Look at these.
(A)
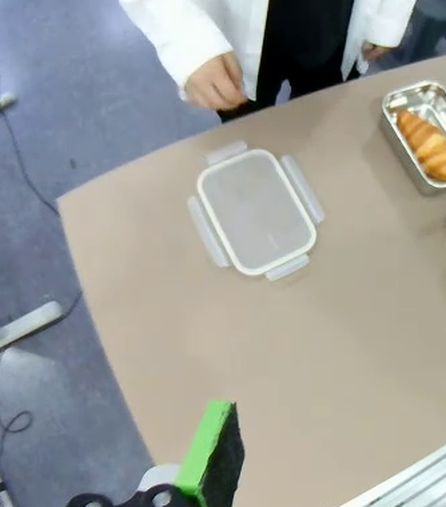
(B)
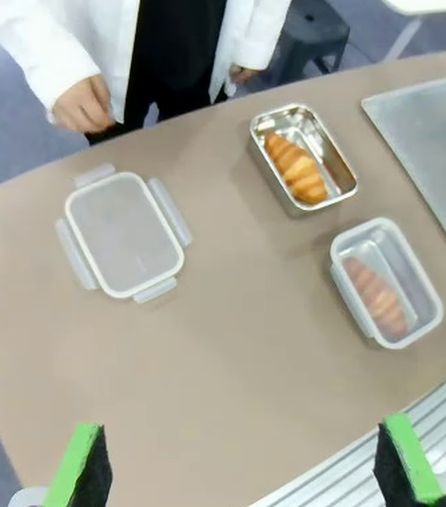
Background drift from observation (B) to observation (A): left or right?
Right.
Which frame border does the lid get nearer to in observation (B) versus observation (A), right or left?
Left.
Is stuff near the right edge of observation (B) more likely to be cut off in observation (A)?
Yes.
